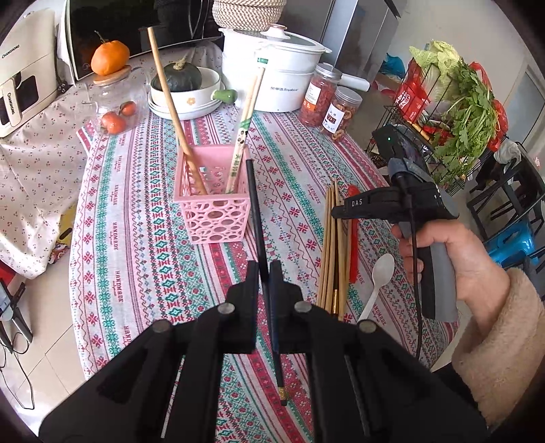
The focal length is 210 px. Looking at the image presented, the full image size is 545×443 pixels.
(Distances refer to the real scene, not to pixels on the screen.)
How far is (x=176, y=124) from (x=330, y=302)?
26.5 centimetres

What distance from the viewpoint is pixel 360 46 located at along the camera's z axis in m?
0.528

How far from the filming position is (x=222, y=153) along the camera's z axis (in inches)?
8.79

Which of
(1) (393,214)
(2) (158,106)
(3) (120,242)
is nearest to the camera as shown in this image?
(1) (393,214)

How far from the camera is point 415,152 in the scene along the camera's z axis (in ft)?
0.641

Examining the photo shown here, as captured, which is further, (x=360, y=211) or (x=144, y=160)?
(x=144, y=160)

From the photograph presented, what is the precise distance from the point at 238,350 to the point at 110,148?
41.6cm

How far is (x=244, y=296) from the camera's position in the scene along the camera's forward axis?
8.8cm

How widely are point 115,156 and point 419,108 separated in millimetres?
672

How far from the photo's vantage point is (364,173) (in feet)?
1.289

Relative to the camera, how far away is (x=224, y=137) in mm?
375

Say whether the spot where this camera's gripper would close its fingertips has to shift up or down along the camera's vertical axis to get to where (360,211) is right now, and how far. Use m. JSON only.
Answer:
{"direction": "up", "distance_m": 0.038}

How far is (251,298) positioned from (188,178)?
0.581ft

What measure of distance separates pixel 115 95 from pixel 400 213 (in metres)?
0.496

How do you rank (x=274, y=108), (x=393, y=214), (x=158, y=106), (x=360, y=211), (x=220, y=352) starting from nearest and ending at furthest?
(x=220, y=352), (x=393, y=214), (x=360, y=211), (x=158, y=106), (x=274, y=108)

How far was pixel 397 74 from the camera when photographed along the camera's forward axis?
5.587 ft

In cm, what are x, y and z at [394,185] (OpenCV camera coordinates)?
(13.3, -2.9, 18.1)

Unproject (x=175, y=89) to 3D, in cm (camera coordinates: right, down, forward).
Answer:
(-16.6, -23.6, 32.1)

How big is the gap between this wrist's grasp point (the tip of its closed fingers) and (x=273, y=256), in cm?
13.9

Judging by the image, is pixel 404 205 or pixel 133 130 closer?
pixel 404 205

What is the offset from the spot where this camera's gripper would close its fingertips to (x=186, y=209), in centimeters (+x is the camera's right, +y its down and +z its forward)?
(-7.1, -4.0, 5.5)

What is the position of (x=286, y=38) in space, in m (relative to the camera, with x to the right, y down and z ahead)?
(0.051, -0.385, 0.336)

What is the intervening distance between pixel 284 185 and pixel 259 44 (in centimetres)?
27.3

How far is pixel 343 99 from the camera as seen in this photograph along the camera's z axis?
34.7 centimetres

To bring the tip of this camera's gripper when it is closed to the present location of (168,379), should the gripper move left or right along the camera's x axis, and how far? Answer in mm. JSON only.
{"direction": "left", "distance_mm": 32}

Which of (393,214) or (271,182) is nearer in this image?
(393,214)

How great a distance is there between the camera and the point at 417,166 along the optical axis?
0.562 feet
